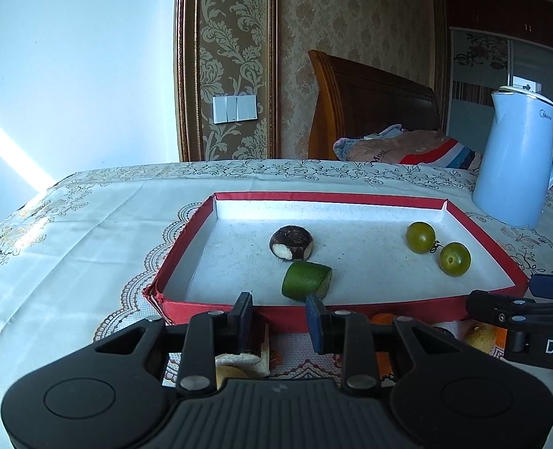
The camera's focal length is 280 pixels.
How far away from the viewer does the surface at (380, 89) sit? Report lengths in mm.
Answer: 1431mm.
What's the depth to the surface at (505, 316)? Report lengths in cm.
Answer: 11.3cm.
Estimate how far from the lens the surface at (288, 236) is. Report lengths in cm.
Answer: 27.5cm.
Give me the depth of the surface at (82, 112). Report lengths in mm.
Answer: 620mm.
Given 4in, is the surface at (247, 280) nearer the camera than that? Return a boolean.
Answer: False
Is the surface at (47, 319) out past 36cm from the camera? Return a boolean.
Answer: False
